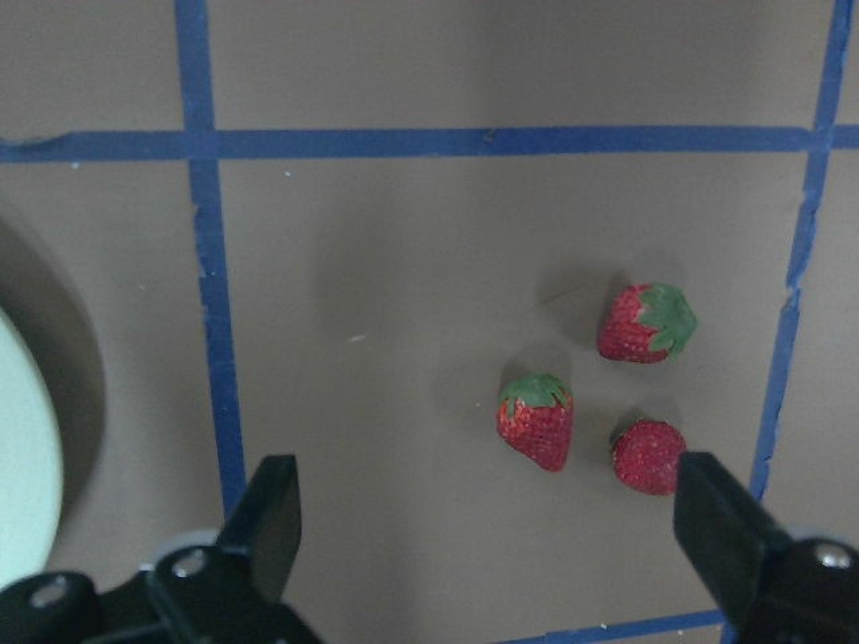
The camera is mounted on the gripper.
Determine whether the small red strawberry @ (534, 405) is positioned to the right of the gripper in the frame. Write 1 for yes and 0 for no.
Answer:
1
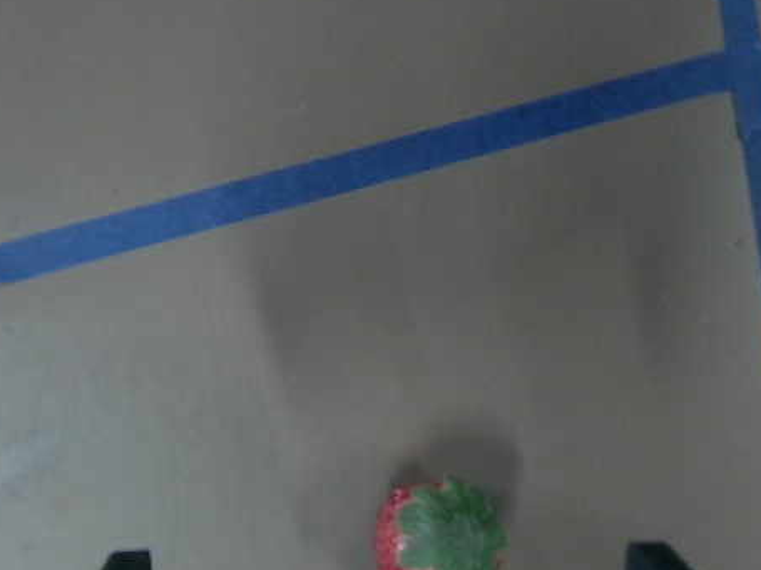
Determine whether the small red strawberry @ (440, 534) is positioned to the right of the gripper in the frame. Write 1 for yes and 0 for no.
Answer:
1
